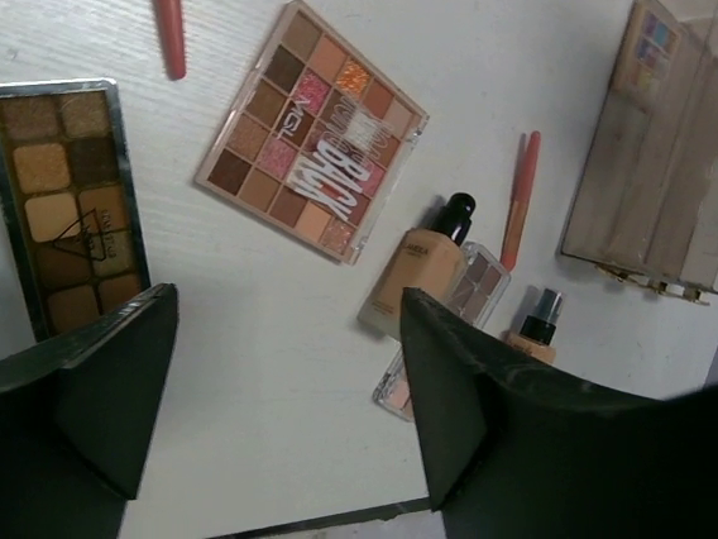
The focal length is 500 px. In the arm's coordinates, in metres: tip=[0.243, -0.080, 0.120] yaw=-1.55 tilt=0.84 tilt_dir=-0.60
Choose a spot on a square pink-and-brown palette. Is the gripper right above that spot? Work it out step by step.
Square pink-and-brown palette: pixel (314, 130)
Where the gripper would land: (171, 231)
Gap right in the image ≈ 0.075 m
Gap up in the image ≈ 0.046 m
Image right, in the arm's axes = (cos(yaw), sin(yaw)) = (cos(-1.55), sin(-1.55)) = (0.021, -1.000)
Image up, in the arm's axes = (-sin(yaw), cos(yaw)) = (1.000, 0.021)
Move = gap right × image right + gap up × image up = 0.075 × (0.021, -1.000) + 0.046 × (1.000, 0.021) = (0.048, -0.074) m
Goal = tip + move = (0.243, -0.080) + (0.048, -0.074) = (0.291, -0.154) m
Distance to move = √(0.048² + (-0.074)²) = 0.088 m
Lined up (within 0.02 m)? 0.088 ≥ 0.02, so no
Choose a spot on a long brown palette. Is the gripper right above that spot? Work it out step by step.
Long brown palette: pixel (67, 204)
Where the gripper would land: (171, 231)
Gap right in the image ≈ -0.046 m
Gap up in the image ≈ 0.018 m
Image right, in the arm's axes = (cos(yaw), sin(yaw)) = (cos(-1.55), sin(-1.55)) = (0.021, -1.000)
Image up, in the arm's axes = (-sin(yaw), cos(yaw)) = (1.000, 0.021)
Move = gap right × image right + gap up × image up = -0.046 × (0.021, -1.000) + 0.018 × (1.000, 0.021) = (0.017, 0.046) m
Goal = tip + move = (0.243, -0.080) + (0.017, 0.046) = (0.260, -0.034) m
Distance to move = √(0.017² + 0.046²) = 0.049 m
Lined up (within 0.02 m)? 0.049 ≥ 0.02, so no
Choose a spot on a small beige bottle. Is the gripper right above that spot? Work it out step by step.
Small beige bottle: pixel (532, 327)
Where the gripper would land: (171, 231)
Gap right in the image ≈ 0.269 m
Gap up in the image ≈ -0.103 m
Image right, in the arm's axes = (cos(yaw), sin(yaw)) = (cos(-1.55), sin(-1.55)) = (0.021, -1.000)
Image up, in the arm's axes = (-sin(yaw), cos(yaw)) = (1.000, 0.021)
Move = gap right × image right + gap up × image up = 0.269 × (0.021, -1.000) + (-0.103) × (1.000, 0.021) = (-0.097, -0.271) m
Goal = tip + move = (0.243, -0.080) + (-0.097, -0.271) = (0.146, -0.351) m
Distance to move = √((-0.097)² + (-0.271)²) = 0.288 m
Lined up (within 0.02 m)? 0.288 ≥ 0.02, so no
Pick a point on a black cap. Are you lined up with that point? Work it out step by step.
Black cap: pixel (456, 216)
Where the gripper would land: (171, 231)
Gap right in the image ≈ 0.171 m
Gap up in the image ≈ -0.007 m (measured parallel to the ground, though from here the point appears above the landing spot)
Image right, in the arm's axes = (cos(yaw), sin(yaw)) = (cos(-1.55), sin(-1.55)) = (0.021, -1.000)
Image up, in the arm's axes = (-sin(yaw), cos(yaw)) = (1.000, 0.021)
Move = gap right × image right + gap up × image up = 0.171 × (0.021, -1.000) + (-0.007) × (1.000, 0.021) = (-0.003, -0.171) m
Goal = tip + move = (0.243, -0.080) + (-0.003, -0.171) = (0.240, -0.251) m
Distance to move = √((-0.003)² + (-0.171)²) = 0.171 m
Lined up (within 0.02 m)? 0.171 ≥ 0.02, so no
